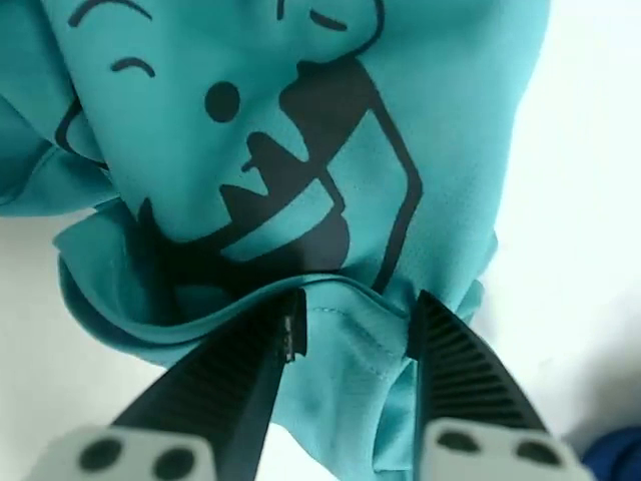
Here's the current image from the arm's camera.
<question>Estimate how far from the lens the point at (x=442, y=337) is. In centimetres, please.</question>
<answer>approx. 10.6 centimetres</answer>
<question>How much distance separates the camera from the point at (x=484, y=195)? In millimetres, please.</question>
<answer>approx. 120 millimetres</answer>
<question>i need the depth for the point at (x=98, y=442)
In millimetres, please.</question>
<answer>approx. 71 millimetres</answer>
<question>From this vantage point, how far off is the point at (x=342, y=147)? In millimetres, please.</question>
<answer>approx. 114 millimetres</answer>
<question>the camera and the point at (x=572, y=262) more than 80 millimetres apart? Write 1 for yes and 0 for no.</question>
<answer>1</answer>
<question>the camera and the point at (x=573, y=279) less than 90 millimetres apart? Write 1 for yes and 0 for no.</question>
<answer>0</answer>
